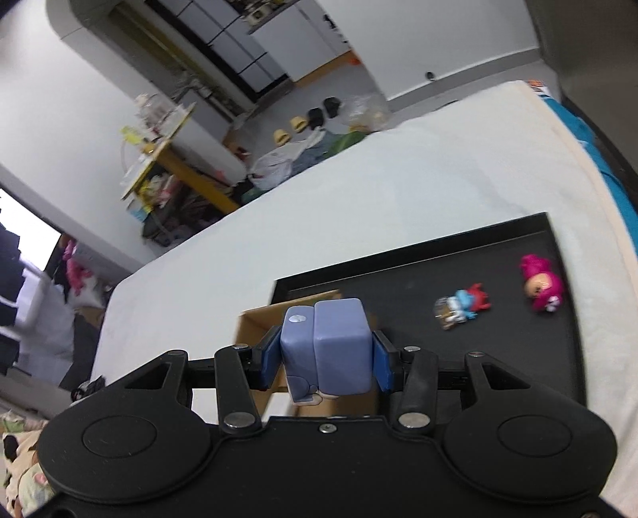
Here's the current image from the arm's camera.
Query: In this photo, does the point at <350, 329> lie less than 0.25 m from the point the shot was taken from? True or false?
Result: true
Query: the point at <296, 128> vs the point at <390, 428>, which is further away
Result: the point at <296, 128>
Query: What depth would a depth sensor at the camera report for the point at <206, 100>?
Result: 2.54 m
